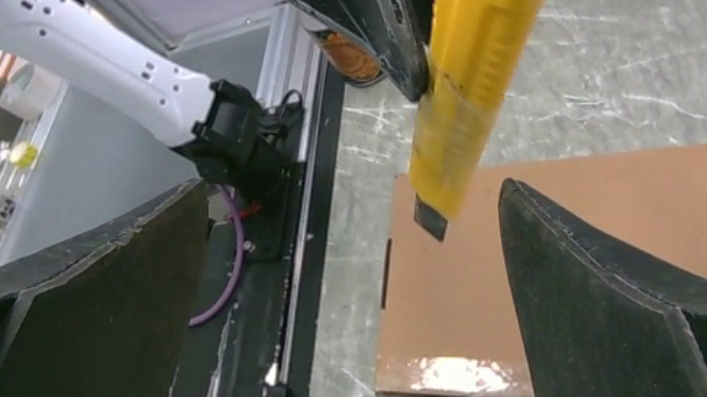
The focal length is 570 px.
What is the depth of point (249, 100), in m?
0.577
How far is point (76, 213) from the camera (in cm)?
78.1
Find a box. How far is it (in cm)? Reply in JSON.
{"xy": [451, 348], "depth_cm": 41.7}
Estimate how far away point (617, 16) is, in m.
0.587
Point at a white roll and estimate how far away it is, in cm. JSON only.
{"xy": [32, 89], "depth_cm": 93.9}
